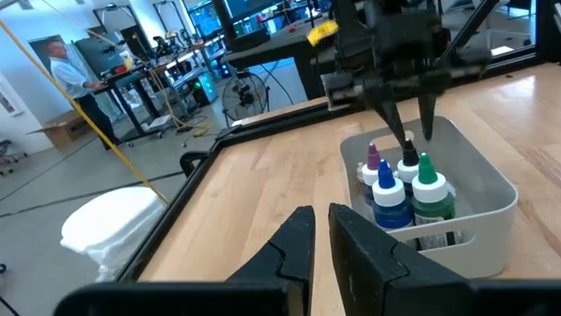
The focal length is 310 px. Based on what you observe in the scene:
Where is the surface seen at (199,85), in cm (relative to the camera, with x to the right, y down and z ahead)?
(-118.1, -104.9, 456.4)

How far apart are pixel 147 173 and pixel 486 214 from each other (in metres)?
3.298

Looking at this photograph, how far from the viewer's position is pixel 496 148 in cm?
41.8

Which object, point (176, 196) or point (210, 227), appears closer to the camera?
point (210, 227)

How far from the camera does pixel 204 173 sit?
0.673 meters

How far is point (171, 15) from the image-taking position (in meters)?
4.691

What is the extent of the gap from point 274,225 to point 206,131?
3405 mm

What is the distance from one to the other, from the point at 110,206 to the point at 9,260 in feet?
6.656

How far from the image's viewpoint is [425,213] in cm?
25.9

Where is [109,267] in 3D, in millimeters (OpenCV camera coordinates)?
(-592, 381, 1090)

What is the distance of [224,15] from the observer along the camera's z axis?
3.743 feet

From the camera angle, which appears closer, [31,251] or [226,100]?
[31,251]

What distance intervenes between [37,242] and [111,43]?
8.480ft

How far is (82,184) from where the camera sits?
11.624ft

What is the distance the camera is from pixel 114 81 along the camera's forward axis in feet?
12.868

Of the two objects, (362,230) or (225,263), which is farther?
(225,263)

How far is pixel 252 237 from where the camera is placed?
0.435m

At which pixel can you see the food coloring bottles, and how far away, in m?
(391, 195), 0.262 m
